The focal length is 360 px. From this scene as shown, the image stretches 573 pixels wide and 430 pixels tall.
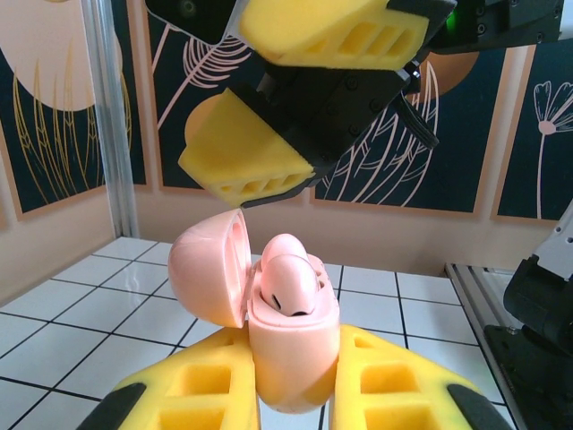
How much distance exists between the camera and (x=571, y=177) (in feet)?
2.044

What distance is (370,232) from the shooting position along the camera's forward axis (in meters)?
0.736

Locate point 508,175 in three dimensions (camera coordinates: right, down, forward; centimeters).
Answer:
(41.0, -7.7, 64.5)

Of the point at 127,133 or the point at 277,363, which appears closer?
the point at 277,363

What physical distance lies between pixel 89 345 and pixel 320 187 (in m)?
0.483

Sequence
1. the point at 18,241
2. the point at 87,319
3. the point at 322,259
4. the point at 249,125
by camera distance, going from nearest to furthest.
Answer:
the point at 249,125
the point at 87,319
the point at 18,241
the point at 322,259

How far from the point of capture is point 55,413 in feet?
1.202

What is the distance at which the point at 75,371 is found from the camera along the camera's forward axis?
420mm

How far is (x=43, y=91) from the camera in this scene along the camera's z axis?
0.621m

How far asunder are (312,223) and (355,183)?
125mm

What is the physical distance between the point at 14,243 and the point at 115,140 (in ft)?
0.962

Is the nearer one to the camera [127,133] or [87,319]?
[87,319]

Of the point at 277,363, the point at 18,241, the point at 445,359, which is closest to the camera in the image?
the point at 277,363

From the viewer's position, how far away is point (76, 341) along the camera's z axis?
0.468 m

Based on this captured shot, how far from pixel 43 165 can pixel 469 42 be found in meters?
0.691

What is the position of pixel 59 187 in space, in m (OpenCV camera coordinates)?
(-0.433, -0.056, 0.674)

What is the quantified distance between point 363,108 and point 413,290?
1.704 feet

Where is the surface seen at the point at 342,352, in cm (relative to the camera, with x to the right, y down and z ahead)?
(1.2, 2.9, 7.4)

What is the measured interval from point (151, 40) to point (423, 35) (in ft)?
2.406

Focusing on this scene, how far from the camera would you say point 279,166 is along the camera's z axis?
0.155 metres

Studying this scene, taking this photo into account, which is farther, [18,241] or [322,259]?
[322,259]

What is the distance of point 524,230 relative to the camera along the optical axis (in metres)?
0.670

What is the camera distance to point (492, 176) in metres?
0.652
